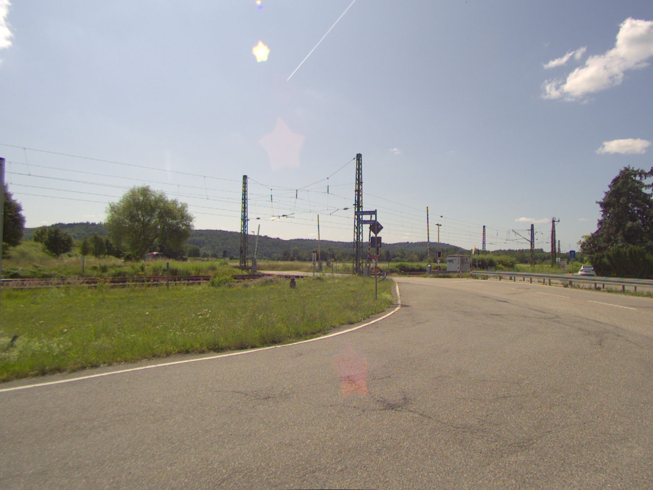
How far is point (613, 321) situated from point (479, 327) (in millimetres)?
4155

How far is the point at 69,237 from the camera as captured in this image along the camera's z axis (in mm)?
74586

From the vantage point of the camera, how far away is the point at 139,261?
1540 inches

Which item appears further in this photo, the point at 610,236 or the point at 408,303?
the point at 610,236

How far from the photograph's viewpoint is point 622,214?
3508 centimetres

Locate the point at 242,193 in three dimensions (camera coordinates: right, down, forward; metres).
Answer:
(-10.10, -5.96, 48.26)

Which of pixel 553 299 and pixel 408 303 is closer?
pixel 408 303

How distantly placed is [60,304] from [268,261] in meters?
52.1

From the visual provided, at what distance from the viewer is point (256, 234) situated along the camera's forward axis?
158 feet

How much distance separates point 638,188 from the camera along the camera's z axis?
38227mm

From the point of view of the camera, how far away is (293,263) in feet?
210

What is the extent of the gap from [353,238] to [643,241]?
78.6ft

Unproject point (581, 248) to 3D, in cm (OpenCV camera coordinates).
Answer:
(2338, 26, 3652)

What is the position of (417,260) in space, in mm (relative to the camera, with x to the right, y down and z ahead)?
(17465, 2787, 76635)

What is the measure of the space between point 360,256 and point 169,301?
77.2 feet

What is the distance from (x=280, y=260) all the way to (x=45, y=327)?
5515cm

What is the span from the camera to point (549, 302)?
1449 cm

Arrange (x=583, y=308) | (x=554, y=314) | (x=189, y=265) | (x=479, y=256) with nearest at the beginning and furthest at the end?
(x=554, y=314) < (x=583, y=308) < (x=189, y=265) < (x=479, y=256)

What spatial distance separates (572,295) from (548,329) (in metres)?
11.1

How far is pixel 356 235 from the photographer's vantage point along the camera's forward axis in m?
36.7

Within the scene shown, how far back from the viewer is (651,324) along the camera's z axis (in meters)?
9.87

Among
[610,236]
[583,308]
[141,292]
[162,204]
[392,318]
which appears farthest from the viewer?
[162,204]

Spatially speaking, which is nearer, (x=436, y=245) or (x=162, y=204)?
(x=436, y=245)
